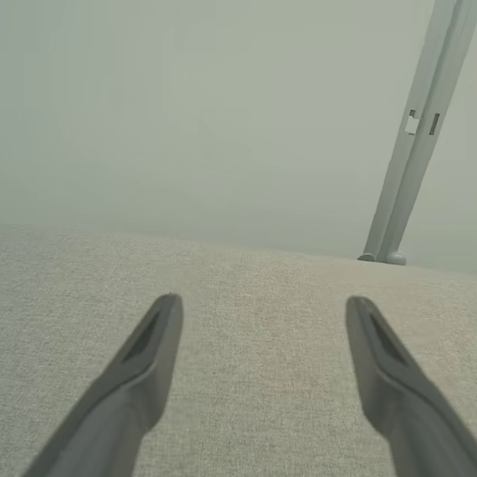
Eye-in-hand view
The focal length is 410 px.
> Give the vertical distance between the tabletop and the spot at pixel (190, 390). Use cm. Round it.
0
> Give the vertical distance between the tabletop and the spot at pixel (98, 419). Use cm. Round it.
14
